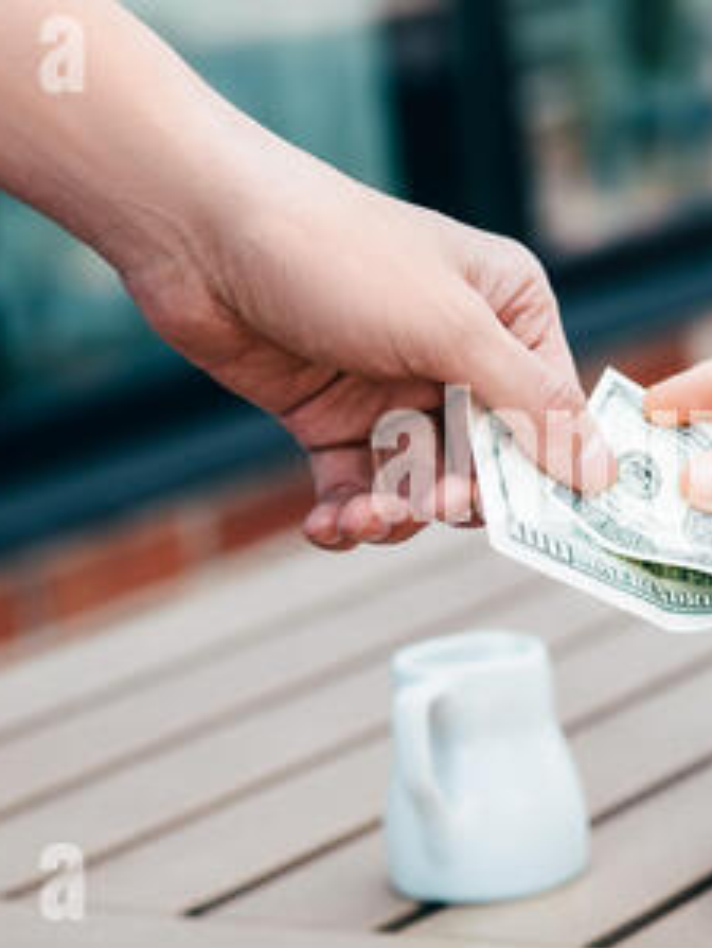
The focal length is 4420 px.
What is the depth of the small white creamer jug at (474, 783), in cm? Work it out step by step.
Edge pixels: (486, 631), (486, 903)
Real size ~ 7.7 cm
Size in pixels = 903 - 631 = 272 px
Distance = focal length * real size / size in pixels = 4420 * 7.7 / 272 = 125.1 cm
